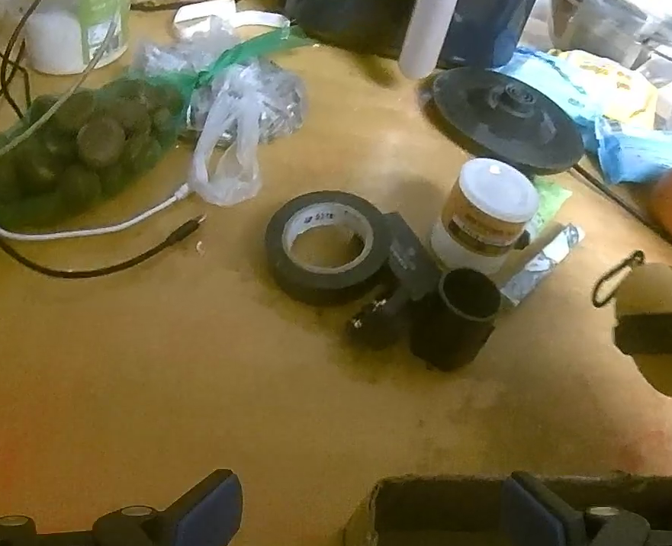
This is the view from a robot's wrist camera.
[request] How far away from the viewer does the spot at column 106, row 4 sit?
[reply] Approx. 41.1 cm.
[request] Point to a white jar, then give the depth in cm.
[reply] column 485, row 210, 33.4 cm
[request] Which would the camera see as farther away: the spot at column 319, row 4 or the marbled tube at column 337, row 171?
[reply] No marbled tube in this image.
